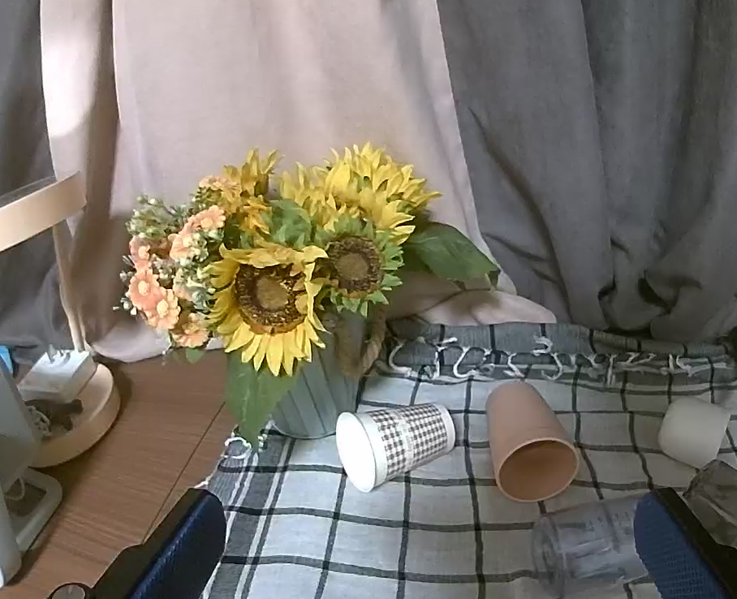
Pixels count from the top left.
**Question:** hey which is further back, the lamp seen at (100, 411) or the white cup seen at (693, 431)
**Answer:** Between the lamp seen at (100, 411) and the white cup seen at (693, 431), the more distant from the lens is the lamp.

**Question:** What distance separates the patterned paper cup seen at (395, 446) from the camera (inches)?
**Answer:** The depth of the patterned paper cup seen at (395, 446) is 16 inches.

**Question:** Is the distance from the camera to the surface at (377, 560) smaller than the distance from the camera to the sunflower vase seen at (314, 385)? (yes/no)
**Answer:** Yes

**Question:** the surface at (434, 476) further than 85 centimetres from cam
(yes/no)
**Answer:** No

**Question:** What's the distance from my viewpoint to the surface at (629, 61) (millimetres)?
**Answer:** Along the camera's viewing axis, the surface at (629, 61) is 397 millimetres out.

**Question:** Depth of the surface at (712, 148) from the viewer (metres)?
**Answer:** The surface at (712, 148) has a depth from the camera of 0.39 metres.

